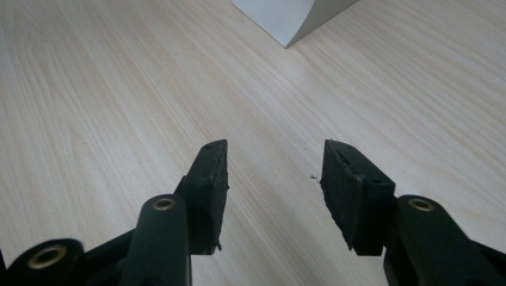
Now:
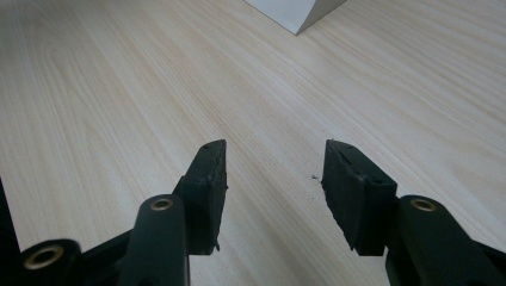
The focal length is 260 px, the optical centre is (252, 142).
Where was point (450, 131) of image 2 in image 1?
[423, 154]
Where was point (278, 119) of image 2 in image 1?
[264, 134]
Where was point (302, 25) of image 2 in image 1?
[293, 38]
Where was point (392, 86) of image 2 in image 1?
[373, 106]
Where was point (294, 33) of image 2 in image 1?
[284, 46]
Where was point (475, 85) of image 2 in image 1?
[448, 110]
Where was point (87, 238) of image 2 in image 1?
hidden
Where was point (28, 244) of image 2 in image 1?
[10, 252]
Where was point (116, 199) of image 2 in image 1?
[102, 208]
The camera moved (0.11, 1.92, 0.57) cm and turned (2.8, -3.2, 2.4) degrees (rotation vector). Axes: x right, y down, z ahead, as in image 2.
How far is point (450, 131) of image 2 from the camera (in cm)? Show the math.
Same point in image 1: (423, 154)
Lens distortion: small
Without the rotation = (423, 154) rotated by (-2.8, 3.2, -2.4) degrees = (446, 160)
Shift in y = 160 − 131 = 29 px
Pixels from centre = 160 − 142 = 18 px
Depth = (focal length × move down − pixels from centre × move ahead) / shift = (260 × 1.92 − 18 × 0.57) / 29 = (499.2 − 10.26) / 29 = 488.94 / 29 = 16.9 cm
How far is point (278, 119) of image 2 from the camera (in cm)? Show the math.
Same point in image 1: (264, 134)
Lens distortion: small
Without the rotation = (264, 134) rotated by (-2.8, 3.2, -2.4) degrees = (279, 146)
Shift in y = 146 − 119 = 27 px
Pixels from centre = 146 − 142 = 4 px
Depth = (focal length × move down − pixels from centre × move ahead) / shift = (260 × 1.92 − 4 × 0.57) / 27 = (499.2 − 2.28) / 27 = 496.92 / 27 = 18.4 cm
